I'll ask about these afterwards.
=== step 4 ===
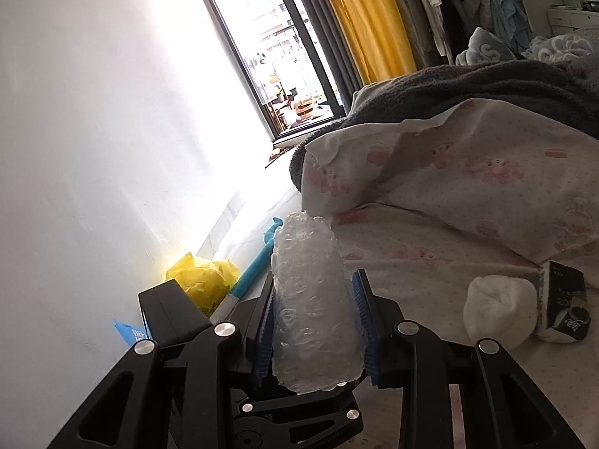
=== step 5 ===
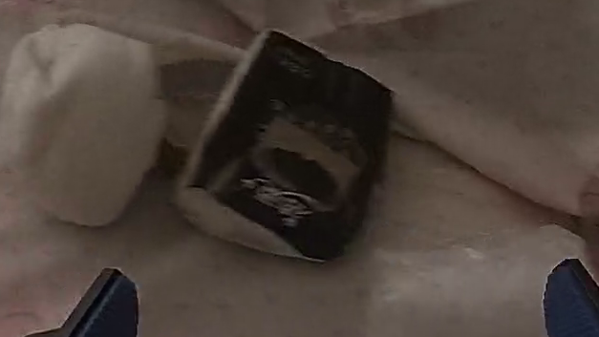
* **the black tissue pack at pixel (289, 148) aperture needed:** 2.3 inches
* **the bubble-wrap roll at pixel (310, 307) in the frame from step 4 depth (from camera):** 3.7 inches
